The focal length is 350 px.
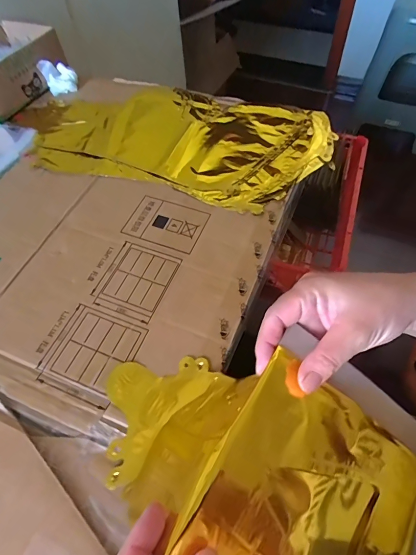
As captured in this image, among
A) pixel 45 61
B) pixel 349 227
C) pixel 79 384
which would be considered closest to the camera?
pixel 79 384

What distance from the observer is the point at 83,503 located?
26.6 cm

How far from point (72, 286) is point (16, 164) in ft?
0.81

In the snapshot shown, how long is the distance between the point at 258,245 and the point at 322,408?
19.7 cm

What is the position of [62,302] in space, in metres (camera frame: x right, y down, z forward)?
(-0.151, 0.026, 0.362)

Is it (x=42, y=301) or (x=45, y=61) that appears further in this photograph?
(x=45, y=61)

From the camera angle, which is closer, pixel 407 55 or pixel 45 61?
pixel 45 61

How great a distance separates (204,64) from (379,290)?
162.5 cm

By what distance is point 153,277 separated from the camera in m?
0.38

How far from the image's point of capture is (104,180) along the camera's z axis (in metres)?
0.46

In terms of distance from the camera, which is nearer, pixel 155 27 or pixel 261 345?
pixel 261 345

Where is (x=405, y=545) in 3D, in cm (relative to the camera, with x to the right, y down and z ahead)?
(13.1, 17.8, 23.2)

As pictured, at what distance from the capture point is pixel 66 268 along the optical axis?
15.16 inches

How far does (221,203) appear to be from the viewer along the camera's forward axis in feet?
1.42

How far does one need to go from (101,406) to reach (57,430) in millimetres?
40

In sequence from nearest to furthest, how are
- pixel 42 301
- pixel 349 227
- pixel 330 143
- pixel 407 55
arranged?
pixel 42 301
pixel 330 143
pixel 349 227
pixel 407 55

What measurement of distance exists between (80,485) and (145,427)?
0.206 ft

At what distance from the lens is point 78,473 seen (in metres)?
0.28

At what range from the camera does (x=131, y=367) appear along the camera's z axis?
323 mm

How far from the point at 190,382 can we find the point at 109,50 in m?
1.26

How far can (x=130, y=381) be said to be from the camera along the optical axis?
1.038 ft

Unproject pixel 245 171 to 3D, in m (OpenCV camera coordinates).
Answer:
(0.050, -0.140, 0.461)

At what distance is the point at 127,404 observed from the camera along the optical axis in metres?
0.30
